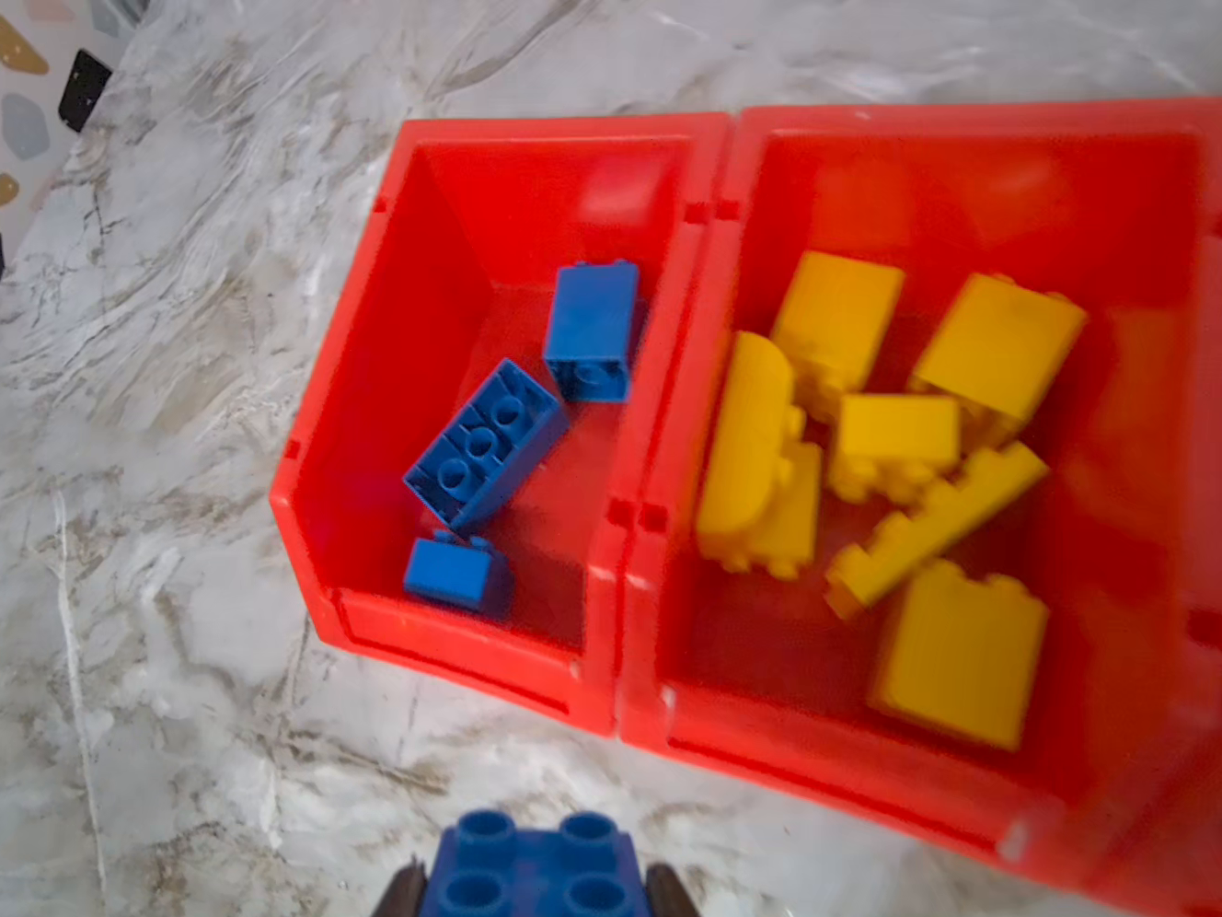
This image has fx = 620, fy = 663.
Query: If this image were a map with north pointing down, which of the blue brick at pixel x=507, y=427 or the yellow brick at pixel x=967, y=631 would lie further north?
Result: the yellow brick
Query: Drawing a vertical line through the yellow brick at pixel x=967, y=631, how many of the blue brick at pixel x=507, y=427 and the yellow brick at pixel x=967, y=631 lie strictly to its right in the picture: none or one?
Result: none
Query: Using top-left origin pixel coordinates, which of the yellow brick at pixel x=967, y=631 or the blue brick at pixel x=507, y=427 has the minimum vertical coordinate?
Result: the blue brick
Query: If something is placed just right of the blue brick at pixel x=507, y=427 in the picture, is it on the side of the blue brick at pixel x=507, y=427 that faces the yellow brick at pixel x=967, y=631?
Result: yes
